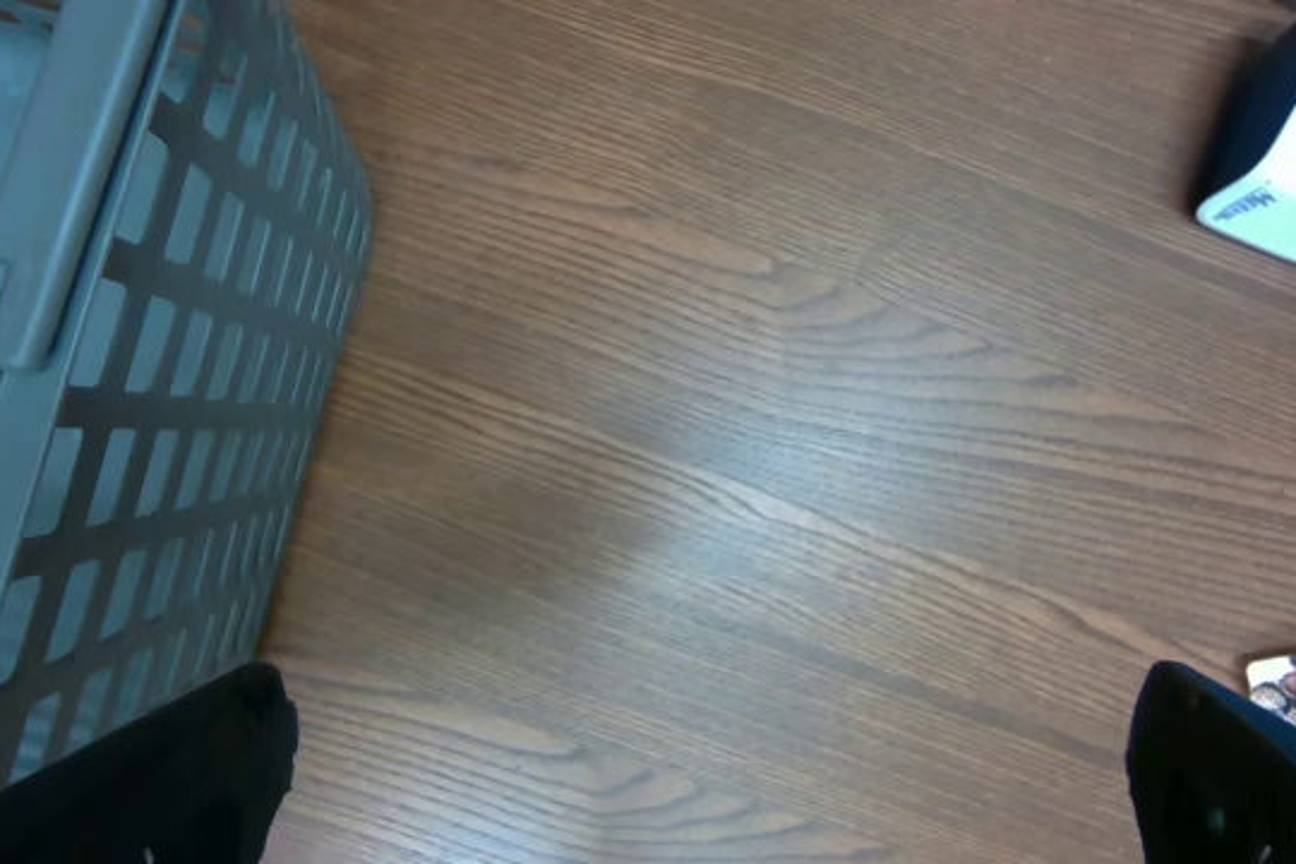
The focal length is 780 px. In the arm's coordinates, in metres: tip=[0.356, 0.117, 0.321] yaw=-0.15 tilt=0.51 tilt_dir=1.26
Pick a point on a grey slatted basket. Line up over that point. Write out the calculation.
Grey slatted basket: at (193, 325)
Where the gripper would land: (616, 523)
Error right in the image ~ -0.128 m
Error up in the image ~ 0.070 m
Image right, in the arm's axes = (cos(yaw), sin(yaw)) = (cos(-0.15), sin(-0.15)) = (0.989, -0.149)
Image up, in the arm's axes = (-sin(yaw), cos(yaw)) = (0.149, 0.989)
Move = error right * image right + error up * image up = -0.128 * (0.989, -0.149) + 0.070 * (0.149, 0.989) = (-0.116, 0.088) m
Target = tip + move = (0.356, 0.117) + (-0.116, 0.088) = (0.240, 0.205) m
Length of the move = sqrt((-0.116)**2 + 0.088**2) = 0.146 m
Lined up already (within 0.02 m)? 0.146 >= 0.02, so no
